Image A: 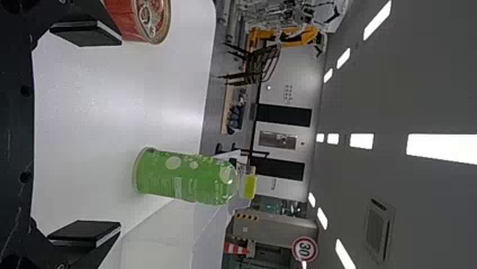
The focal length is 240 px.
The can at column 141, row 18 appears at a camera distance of 0.24 m.
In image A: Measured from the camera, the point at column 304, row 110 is 9.35 m away.
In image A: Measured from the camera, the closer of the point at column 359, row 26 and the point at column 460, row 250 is the point at column 460, row 250.
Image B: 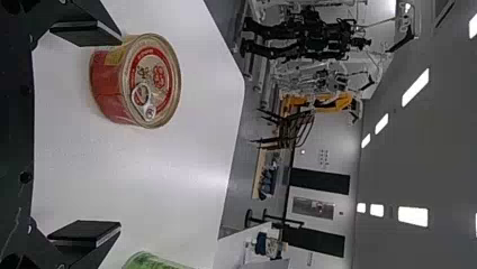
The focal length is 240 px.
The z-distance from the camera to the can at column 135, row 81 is 0.19 m.
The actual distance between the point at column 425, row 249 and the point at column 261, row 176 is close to 2.81 m.
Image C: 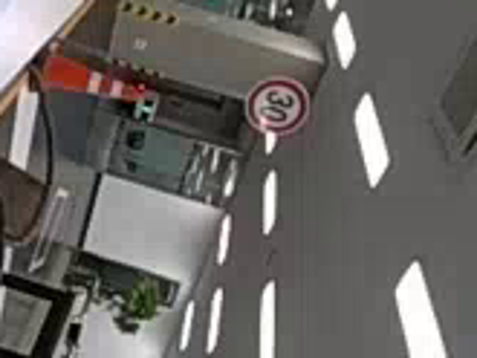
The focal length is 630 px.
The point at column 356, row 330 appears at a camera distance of 4.53 m.
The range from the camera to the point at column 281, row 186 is 8.16 m.
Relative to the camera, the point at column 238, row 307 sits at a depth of 7.77 m.
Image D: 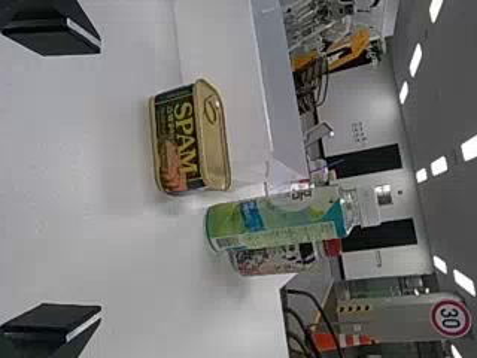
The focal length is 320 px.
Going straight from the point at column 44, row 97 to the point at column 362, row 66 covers 11.26 m.
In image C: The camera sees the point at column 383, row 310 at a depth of 4.25 m.
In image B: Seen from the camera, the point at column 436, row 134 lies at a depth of 3.80 m.
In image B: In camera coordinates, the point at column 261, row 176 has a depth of 4.81 m.
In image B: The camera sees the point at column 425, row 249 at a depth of 3.67 m.
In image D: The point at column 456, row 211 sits 5.90 m from the camera.
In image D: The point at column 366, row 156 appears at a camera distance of 10.04 m.
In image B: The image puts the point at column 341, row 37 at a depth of 2.43 m.
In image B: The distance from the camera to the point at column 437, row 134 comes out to 3.78 m.
